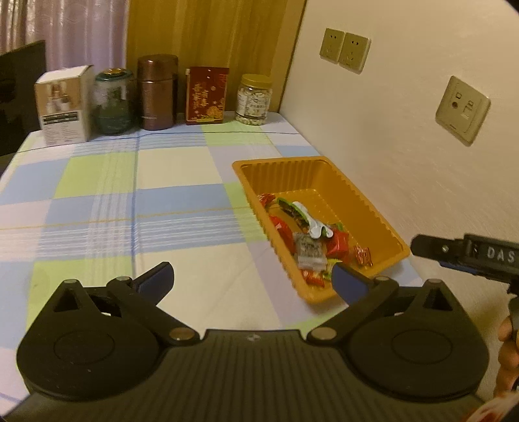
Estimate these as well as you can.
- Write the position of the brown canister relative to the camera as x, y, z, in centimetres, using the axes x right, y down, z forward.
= (-23.8, -28.2, 53.1)
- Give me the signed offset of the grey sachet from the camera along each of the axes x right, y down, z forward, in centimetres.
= (8.2, 6.6, 33.3)
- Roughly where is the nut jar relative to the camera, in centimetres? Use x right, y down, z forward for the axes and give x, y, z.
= (0.3, -29.6, 63.6)
